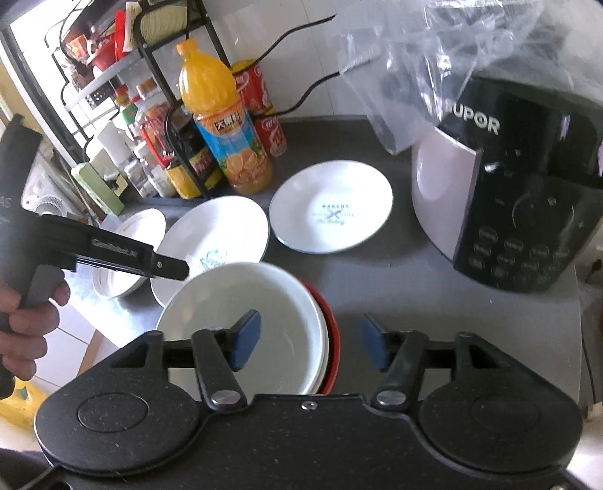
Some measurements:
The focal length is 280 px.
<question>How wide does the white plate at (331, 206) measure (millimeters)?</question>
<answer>about 175 millimeters</answer>
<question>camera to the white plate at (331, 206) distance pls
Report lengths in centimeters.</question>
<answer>about 41.2 centimeters</answer>
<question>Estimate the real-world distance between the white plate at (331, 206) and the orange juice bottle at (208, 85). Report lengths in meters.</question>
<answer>about 0.254 meters</answer>
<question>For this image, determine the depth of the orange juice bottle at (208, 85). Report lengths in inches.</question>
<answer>about 12.5 inches</answer>
